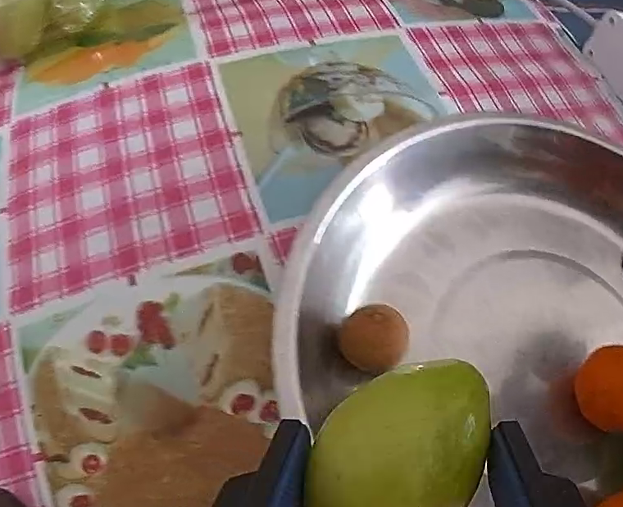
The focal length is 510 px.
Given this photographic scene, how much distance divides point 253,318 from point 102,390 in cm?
7.0

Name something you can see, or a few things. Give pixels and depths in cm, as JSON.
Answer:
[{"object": "green fruit", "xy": [397, 457], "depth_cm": 9.9}, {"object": "metal bowl", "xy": [516, 149], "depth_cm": 23.0}]

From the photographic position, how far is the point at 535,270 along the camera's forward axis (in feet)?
0.725

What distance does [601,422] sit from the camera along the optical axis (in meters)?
0.168

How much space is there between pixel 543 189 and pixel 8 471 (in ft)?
0.928

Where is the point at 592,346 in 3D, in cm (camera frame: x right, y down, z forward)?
(12.8, 4.2, 20.3)

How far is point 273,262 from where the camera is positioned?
218 millimetres

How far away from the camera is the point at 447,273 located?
0.218m

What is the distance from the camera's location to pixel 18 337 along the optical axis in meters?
0.194

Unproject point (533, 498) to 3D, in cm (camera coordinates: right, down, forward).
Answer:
(4.1, 4.6, 8.1)

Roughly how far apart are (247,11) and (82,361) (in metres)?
0.237

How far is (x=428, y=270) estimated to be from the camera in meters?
0.217

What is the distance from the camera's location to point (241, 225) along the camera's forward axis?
0.744 feet

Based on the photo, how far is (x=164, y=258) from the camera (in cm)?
21.7

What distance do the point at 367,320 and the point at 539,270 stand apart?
0.319 feet

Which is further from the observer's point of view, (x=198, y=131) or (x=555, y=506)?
(x=198, y=131)

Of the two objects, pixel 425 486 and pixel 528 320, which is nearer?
pixel 425 486

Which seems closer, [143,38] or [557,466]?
[557,466]
